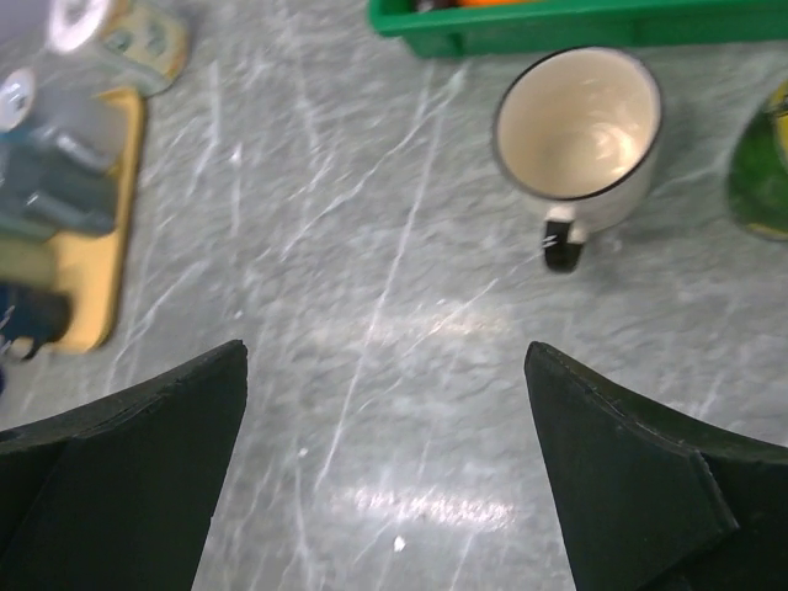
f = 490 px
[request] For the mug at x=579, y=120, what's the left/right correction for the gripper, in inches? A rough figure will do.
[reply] Something like 5in right.
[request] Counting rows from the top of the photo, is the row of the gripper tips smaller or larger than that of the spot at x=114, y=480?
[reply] The row number is smaller for the gripper tips.
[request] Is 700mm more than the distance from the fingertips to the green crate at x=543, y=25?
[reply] Yep.
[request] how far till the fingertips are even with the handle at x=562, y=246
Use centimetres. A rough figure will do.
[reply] Close to 11cm.
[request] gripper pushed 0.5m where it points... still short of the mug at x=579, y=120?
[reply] Nope.
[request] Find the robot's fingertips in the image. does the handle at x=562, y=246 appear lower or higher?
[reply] In the image, the handle at x=562, y=246 appears higher than the robot's fingertips.
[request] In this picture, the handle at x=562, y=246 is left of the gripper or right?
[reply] Right, judging by the image.
